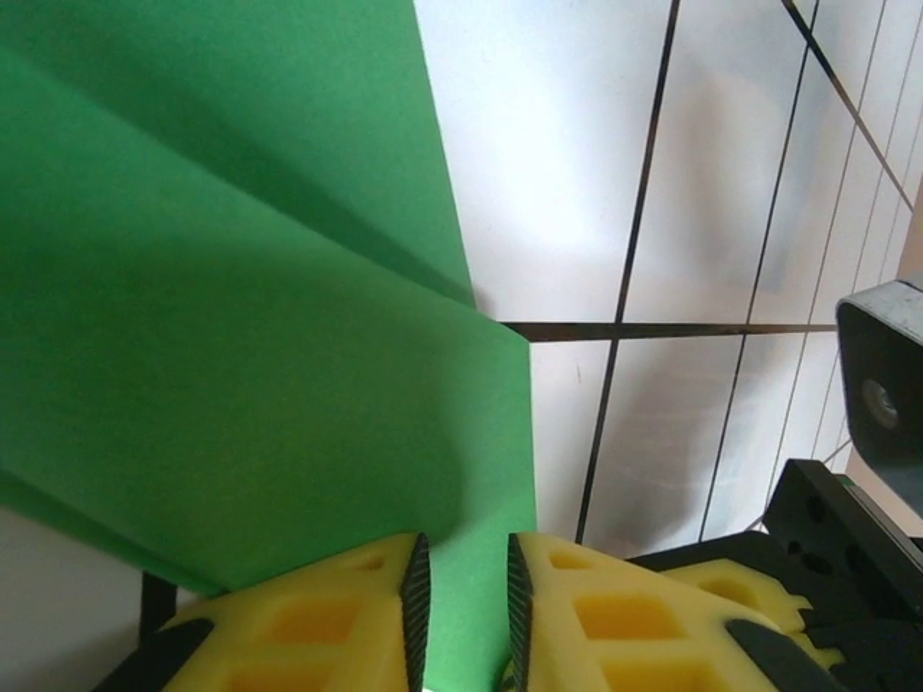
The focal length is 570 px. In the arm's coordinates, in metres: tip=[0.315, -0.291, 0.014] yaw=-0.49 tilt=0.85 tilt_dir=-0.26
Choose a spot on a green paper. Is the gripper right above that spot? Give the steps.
Green paper: at (238, 404)
Where the gripper would land: (438, 540)
Offset right in the image ≈ -0.032 m
Offset up in the image ≈ 0.034 m
Image right, in the arm's axes = (cos(yaw), sin(yaw)) = (cos(-0.49), sin(-0.49)) = (0.882, -0.471)
Image up, in the arm's axes = (-sin(yaw), cos(yaw)) = (0.471, 0.882)
Move = offset right × image right + offset up × image up = -0.032 × (0.882, -0.471) + 0.034 × (0.471, 0.882) = (-0.012, 0.045) m
Goal = tip + move = (0.315, -0.291) + (-0.012, 0.045) = (0.303, -0.246) m
Distance to move = √((-0.012)² + 0.045²) = 0.047 m
Lined up (within 0.02 m)? 0.047 ≥ 0.02, so no
